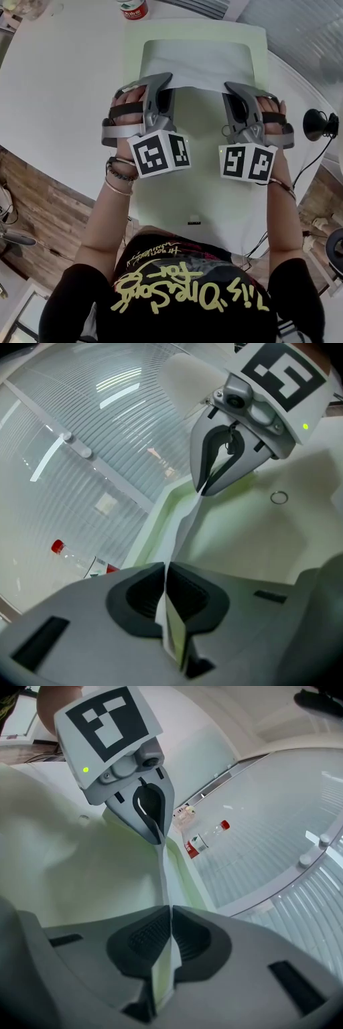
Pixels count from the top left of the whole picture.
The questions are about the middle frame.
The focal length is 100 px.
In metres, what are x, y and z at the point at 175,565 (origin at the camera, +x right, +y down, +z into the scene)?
(0.004, 0.052, 0.097)

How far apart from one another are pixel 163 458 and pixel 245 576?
38.8cm

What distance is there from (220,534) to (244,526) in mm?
42

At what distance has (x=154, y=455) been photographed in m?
0.322

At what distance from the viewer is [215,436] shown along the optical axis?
0.102 metres

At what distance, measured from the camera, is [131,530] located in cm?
32.9

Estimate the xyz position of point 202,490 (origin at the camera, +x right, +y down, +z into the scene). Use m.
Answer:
(0.044, -0.033, 0.138)

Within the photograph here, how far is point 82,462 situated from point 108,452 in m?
0.086

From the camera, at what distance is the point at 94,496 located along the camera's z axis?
0.262 m

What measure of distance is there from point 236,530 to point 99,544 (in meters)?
0.386

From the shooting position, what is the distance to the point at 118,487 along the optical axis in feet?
0.872

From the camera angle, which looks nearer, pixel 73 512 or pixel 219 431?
pixel 219 431

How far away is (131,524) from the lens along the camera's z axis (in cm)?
32.7

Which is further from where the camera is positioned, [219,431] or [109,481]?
[109,481]

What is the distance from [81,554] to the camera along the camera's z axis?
0.583 feet

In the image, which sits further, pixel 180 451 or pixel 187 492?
pixel 180 451

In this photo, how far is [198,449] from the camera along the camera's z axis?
0.377 ft

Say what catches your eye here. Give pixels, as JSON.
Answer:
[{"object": "paper", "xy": [182, 527]}]
